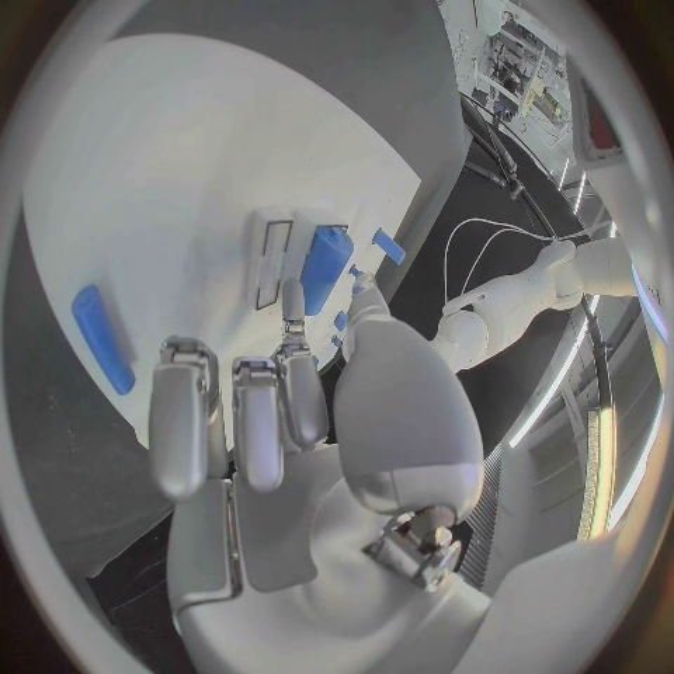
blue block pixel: (325, 268)
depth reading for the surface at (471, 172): 45 centimetres
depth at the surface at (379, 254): 30 centimetres
